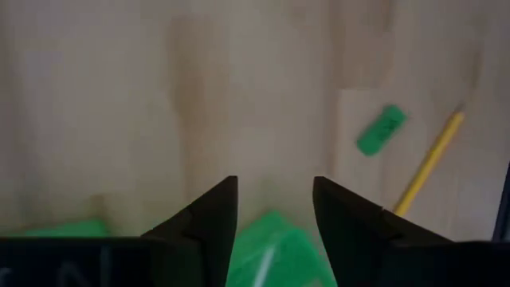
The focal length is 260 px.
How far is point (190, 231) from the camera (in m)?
0.062
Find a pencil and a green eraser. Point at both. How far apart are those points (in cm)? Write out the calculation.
Pencil: at (431, 163), depth ≈ 25.4 cm
Green eraser: at (381, 130), depth ≈ 23.8 cm
Difference in the image plane ≈ 6.6 cm
Depth difference = 25.4 - 23.8 = 1.6 cm
Straight-line distance = sqrt(difference in the image plane^2 + depth difference^2) = sqrt(6.6^2 + 1.6^2) = 6.8 cm
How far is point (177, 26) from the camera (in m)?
0.195
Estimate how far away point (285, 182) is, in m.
0.241
